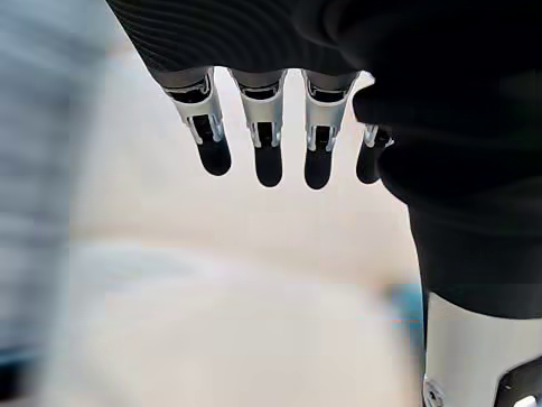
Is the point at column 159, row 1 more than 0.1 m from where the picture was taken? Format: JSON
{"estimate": false}

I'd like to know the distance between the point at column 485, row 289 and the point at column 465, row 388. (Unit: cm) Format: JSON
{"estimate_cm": 2.5}

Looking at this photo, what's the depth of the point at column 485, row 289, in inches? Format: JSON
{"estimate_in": 2.3}

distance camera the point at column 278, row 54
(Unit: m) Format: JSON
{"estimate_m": 0.087}

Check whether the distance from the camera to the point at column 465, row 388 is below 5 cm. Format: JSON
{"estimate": false}

